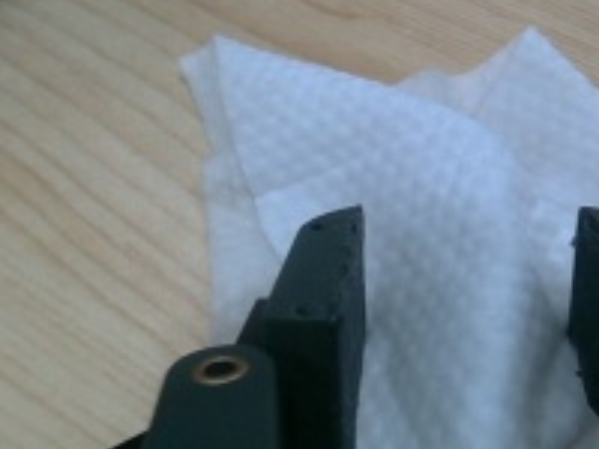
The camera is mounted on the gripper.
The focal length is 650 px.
Q1. How far does the camera sit from point 351,43, in metres?
A1. Close to 0.150 meters.

Q2. Need to know if point 474,297 is further from the camera than point 238,82. True or false?
A2. False.

Q3. Tell me which of point 52,255 and point 423,363 is more distant from the lens.
A3. The more distant is point 52,255.

Q4. distance from point 423,363 to point 52,405, in metres?
A4. They're about 0.061 meters apart.

Q5. In this photo, does point 549,118 lie less than 0.09 meters from the point the shot was taken from? True or false?
A5. False.

Q6. Report the depth value at point 52,405. In metres, please.
A6. It's roughly 0.114 meters from the lens.

